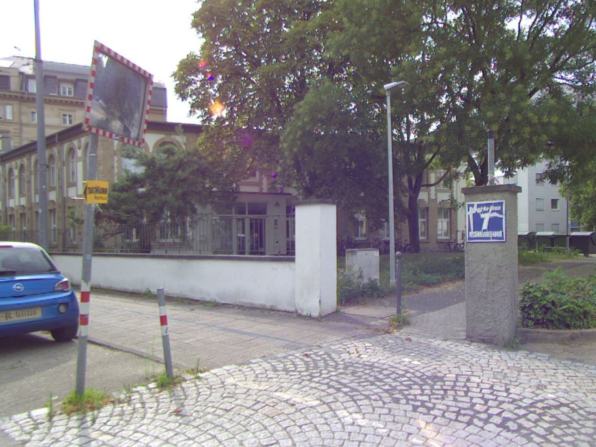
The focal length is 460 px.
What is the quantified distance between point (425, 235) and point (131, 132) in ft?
103

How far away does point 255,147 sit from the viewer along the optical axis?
1958 centimetres

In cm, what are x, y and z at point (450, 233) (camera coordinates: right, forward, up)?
(1162, 3431, -70)

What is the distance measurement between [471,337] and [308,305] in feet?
9.28

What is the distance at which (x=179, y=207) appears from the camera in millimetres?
20126

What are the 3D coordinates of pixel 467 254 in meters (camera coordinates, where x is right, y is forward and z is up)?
(2.22, 5.86, -0.39)

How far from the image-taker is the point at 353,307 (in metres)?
8.80

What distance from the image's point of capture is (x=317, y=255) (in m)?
7.64

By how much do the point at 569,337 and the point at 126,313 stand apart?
799 centimetres

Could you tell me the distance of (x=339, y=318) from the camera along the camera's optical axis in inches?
306

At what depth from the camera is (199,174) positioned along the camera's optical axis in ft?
70.0

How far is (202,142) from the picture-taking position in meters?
22.2

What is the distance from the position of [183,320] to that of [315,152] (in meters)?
8.44

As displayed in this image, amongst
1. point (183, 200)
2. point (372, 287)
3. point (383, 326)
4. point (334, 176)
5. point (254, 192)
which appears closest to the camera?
point (383, 326)

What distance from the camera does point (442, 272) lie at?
13.0 metres

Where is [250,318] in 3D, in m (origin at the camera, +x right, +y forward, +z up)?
(-0.87, 8.29, -1.67)

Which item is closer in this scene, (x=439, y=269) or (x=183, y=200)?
(x=439, y=269)

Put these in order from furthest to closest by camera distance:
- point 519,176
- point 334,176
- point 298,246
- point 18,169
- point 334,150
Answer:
point 519,176 → point 18,169 → point 334,176 → point 334,150 → point 298,246

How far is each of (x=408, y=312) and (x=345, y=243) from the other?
23.0m

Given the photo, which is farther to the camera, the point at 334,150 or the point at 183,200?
the point at 183,200

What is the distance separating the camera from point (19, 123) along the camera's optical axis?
48.7m

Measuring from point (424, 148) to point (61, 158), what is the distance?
2552 centimetres

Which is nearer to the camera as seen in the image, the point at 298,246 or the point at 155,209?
the point at 298,246
